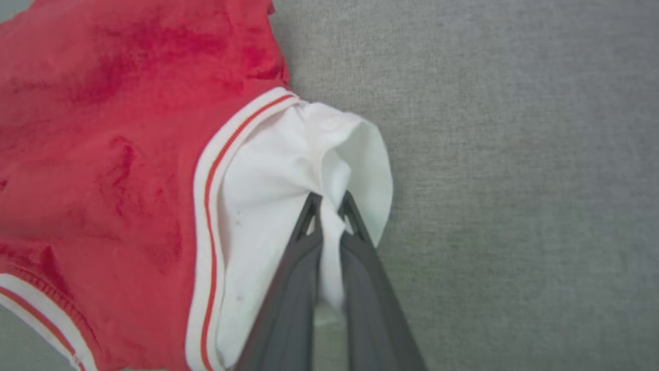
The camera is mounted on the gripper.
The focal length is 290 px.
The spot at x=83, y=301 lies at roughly 15.0 centimetres from the camera.
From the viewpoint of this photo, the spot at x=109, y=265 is 15.0 centimetres away.
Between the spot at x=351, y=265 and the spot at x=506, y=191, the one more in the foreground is the spot at x=351, y=265.
